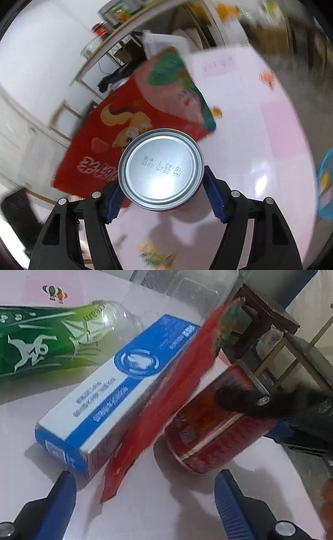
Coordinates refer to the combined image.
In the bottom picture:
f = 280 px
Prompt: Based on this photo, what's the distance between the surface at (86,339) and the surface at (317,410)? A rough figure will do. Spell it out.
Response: Nineteen centimetres

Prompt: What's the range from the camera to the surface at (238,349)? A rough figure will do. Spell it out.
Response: One hundred fifty-two centimetres

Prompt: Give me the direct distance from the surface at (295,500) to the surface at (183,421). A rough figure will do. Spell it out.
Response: Twenty centimetres

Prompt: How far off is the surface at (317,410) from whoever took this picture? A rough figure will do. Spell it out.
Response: Fourteen centimetres

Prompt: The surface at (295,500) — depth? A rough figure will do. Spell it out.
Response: Thirty centimetres

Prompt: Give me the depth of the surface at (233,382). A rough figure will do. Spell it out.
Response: Twenty centimetres

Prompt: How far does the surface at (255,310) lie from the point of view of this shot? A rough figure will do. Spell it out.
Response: One hundred forty centimetres

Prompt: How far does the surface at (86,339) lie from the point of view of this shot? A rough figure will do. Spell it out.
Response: Twenty-three centimetres

